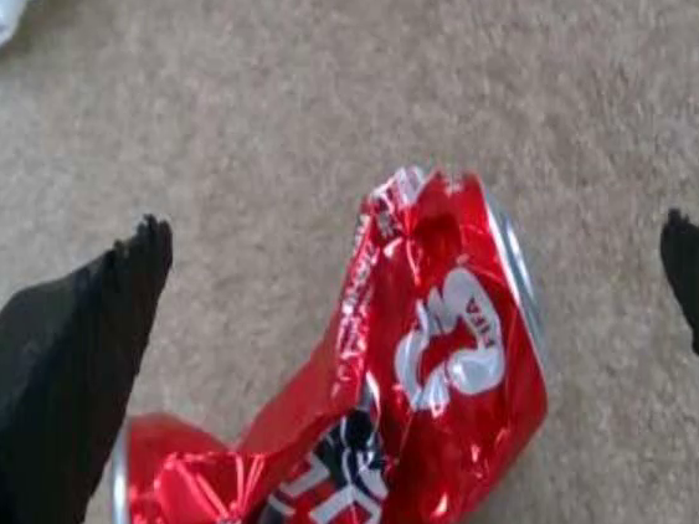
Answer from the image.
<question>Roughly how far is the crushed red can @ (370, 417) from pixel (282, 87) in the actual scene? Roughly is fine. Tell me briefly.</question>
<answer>About 5 inches.</answer>
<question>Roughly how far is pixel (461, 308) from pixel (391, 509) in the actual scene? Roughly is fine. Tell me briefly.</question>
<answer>About 2 inches.</answer>
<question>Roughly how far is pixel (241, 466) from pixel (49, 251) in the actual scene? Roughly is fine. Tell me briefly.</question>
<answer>About 5 inches.</answer>
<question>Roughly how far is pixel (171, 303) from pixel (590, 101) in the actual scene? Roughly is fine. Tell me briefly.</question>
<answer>About 6 inches.</answer>
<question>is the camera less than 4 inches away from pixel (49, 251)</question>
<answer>No.</answer>
